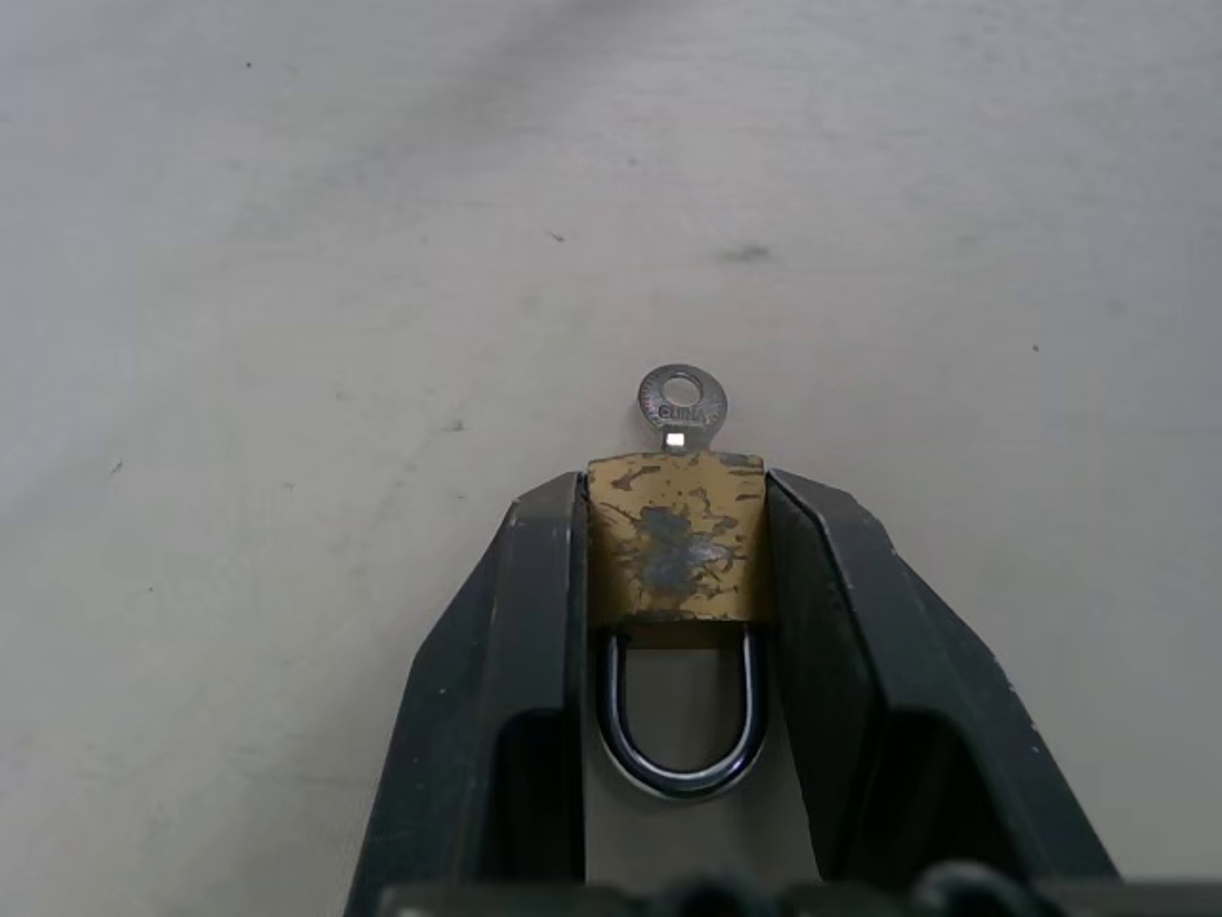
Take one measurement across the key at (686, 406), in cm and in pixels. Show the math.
Actual size ≈ 1.2 cm
Edge pixels: (640, 406), (726, 406)
Apparent size = 726 - 640 = 86 px
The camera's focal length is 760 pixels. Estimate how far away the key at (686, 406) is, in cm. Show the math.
Depth = focal length * actual size / apparent size = 760 * 1.2 / 86 = 10.6 cm
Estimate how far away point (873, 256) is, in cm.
12.8
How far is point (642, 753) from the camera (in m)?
0.09
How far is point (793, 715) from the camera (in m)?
0.08
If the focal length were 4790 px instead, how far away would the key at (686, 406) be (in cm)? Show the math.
Depth = focal length * actual size / apparent size = 4790 * 1.2 / 86 = 66.8 cm
